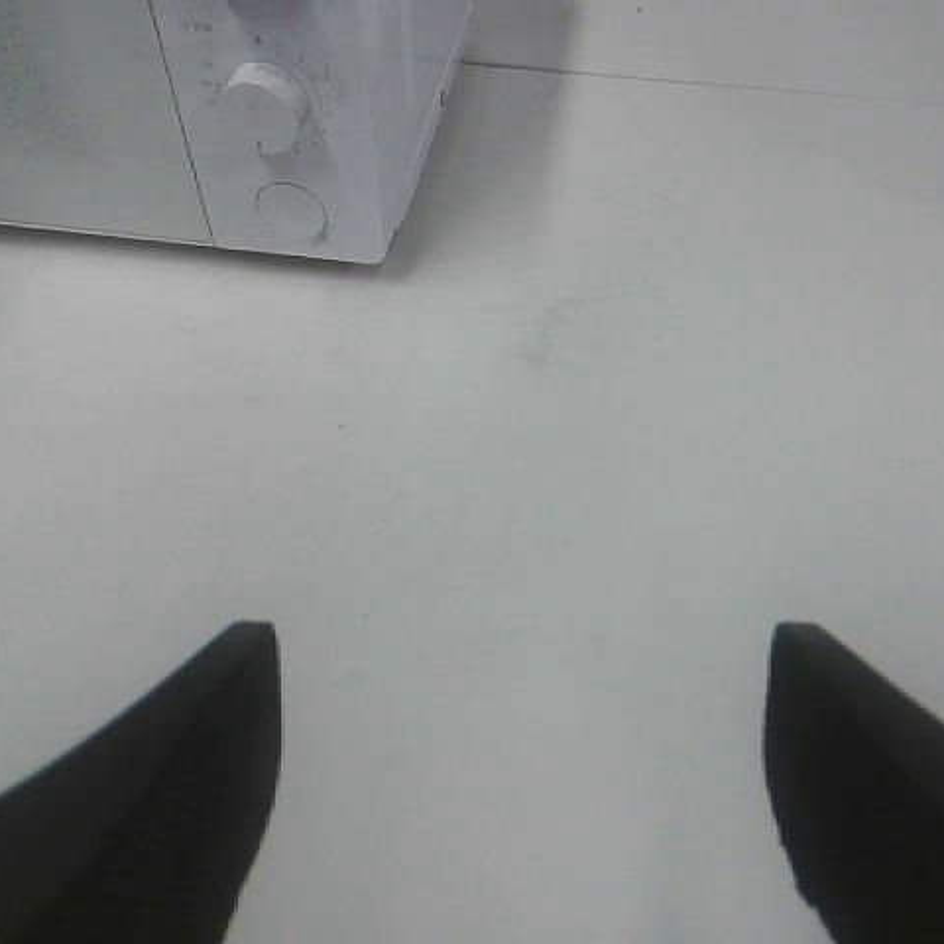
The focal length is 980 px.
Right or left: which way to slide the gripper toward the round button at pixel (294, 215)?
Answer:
left
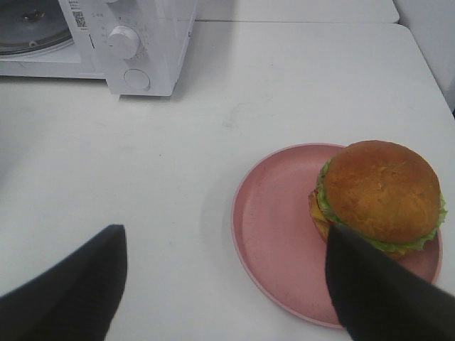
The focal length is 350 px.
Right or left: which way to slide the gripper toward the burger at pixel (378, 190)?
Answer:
right
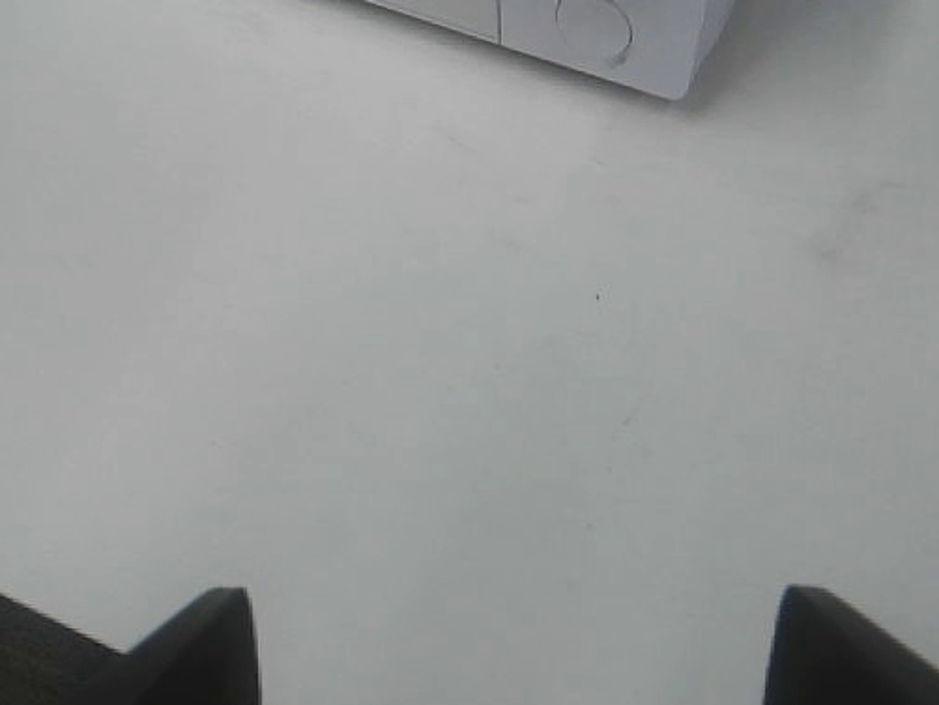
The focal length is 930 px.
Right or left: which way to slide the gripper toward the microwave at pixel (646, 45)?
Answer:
right
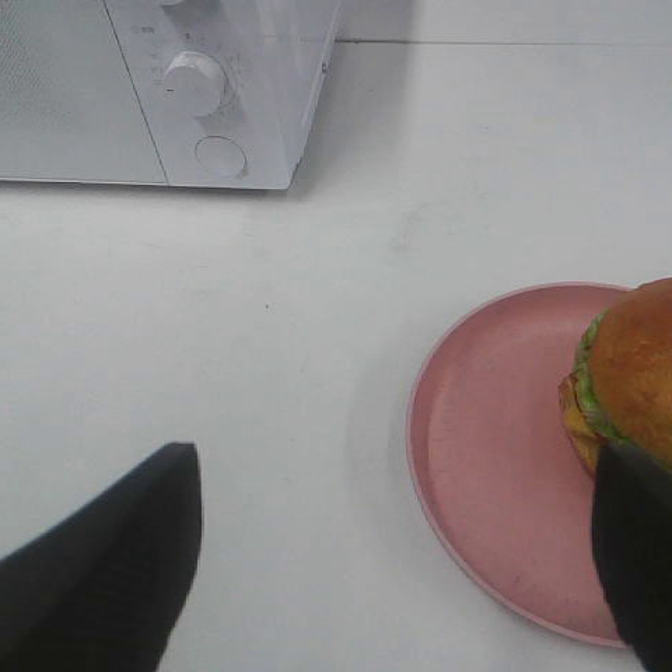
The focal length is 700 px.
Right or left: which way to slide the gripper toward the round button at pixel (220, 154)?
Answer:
left
